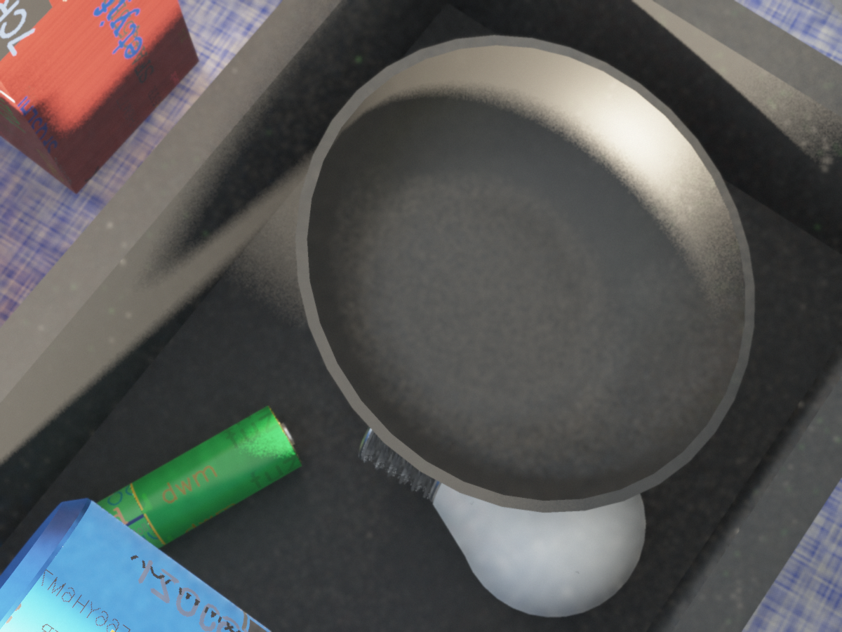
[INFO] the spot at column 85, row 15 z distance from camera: 387 mm.
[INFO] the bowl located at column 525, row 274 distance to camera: 387 mm.
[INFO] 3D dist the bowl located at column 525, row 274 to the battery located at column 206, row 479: 111 mm.
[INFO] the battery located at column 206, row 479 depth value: 396 mm.
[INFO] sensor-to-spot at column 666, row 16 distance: 386 mm.
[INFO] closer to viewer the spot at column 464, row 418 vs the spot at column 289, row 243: The spot at column 464, row 418.
